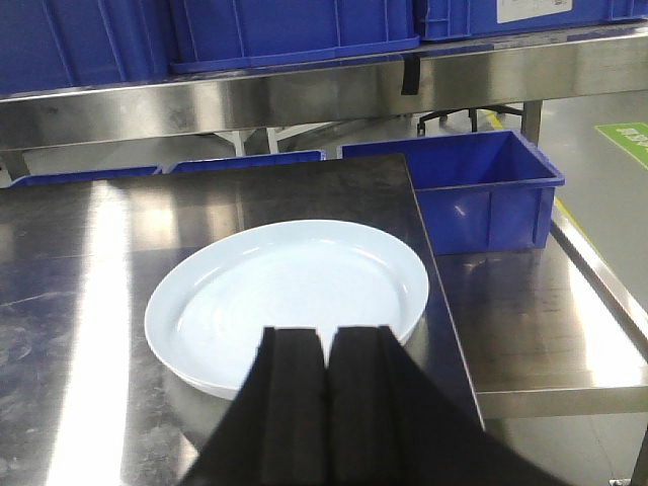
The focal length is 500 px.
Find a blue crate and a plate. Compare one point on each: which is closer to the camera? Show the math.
Blue crate: pixel (484, 186), depth: about 104.8 cm
Plate: pixel (325, 275), depth: about 36.8 cm
Depths: 36.8 < 104.8
Closer to the camera: plate
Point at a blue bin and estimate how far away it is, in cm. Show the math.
Pixel: (441, 19)
Edges: (415, 20), (628, 20)
Size in the image = 628 - 415 = 213 px
Physical size: about 27.7 cm
Distance = focal length * physical size / size in the image = 500 * 27.7 / 213 = 65.0 cm
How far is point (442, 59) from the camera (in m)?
0.522
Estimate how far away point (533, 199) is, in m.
1.071
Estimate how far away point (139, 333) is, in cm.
34.1
